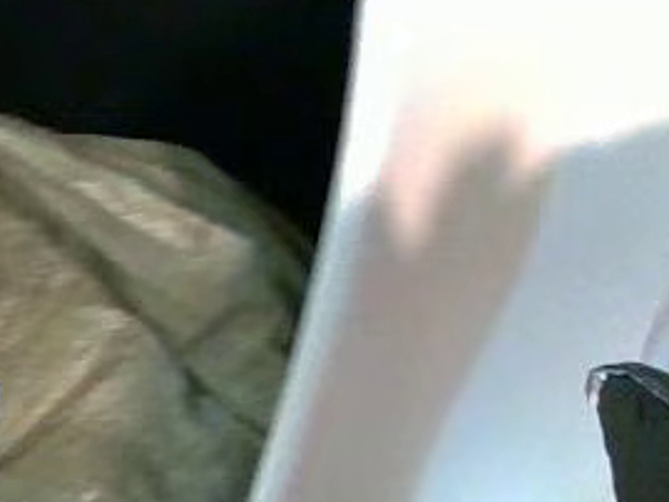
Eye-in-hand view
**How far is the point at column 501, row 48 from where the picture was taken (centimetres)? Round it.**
49 centimetres.

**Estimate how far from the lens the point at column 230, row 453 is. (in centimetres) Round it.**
54 centimetres.

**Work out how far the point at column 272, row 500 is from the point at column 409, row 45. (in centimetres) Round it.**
21 centimetres.

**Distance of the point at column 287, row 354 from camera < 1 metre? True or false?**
True.

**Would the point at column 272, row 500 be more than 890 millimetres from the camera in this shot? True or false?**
False.

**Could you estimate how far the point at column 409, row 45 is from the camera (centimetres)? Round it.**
44 centimetres.

